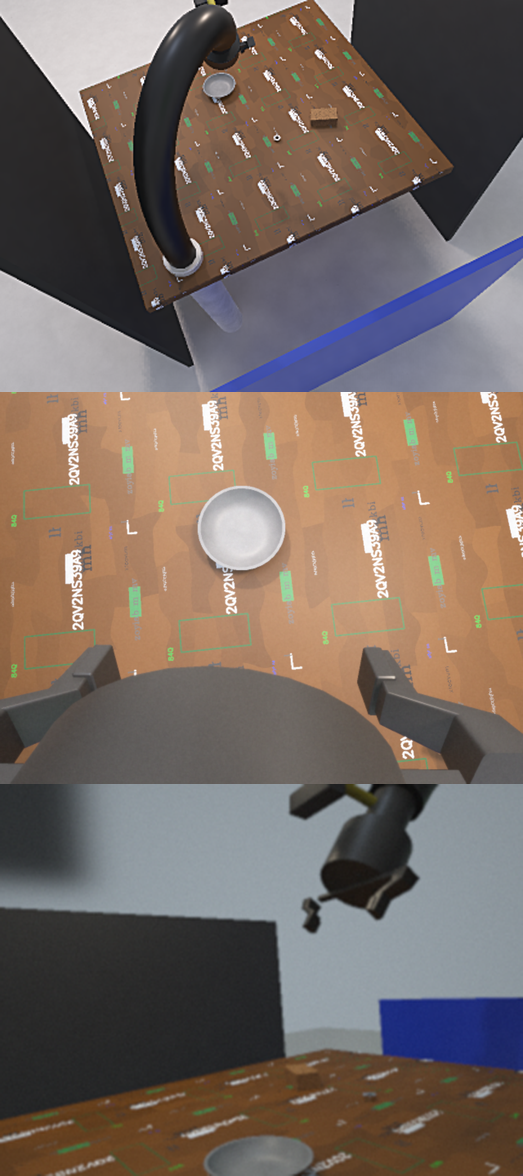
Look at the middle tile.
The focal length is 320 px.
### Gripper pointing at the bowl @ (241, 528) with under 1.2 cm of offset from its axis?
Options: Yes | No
No

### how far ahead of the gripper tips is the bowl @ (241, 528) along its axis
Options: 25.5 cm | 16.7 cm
25.5 cm

